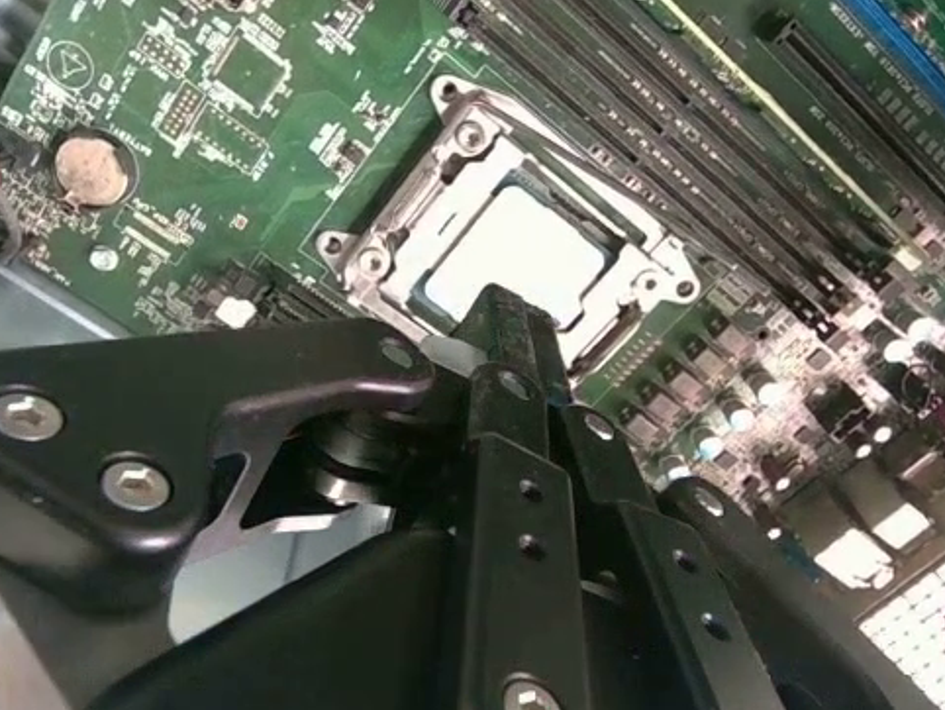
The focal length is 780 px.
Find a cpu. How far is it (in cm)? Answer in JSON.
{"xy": [512, 253], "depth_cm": 23.1}
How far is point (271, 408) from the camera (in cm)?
9.1
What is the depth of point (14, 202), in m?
0.230
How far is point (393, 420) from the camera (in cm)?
10.9
